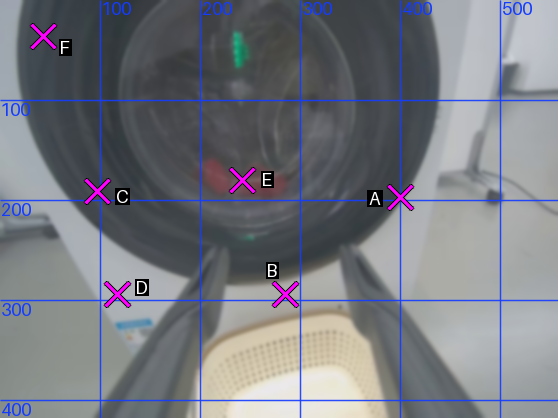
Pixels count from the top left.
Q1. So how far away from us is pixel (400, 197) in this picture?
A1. 15.1 in

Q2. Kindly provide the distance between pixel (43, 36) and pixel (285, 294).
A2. 18.2 in

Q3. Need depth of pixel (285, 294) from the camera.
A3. 19.7 in

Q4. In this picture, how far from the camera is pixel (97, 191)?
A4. 13.7 in

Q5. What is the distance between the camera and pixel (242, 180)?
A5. 17.3 in

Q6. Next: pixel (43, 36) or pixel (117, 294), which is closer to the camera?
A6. pixel (43, 36)

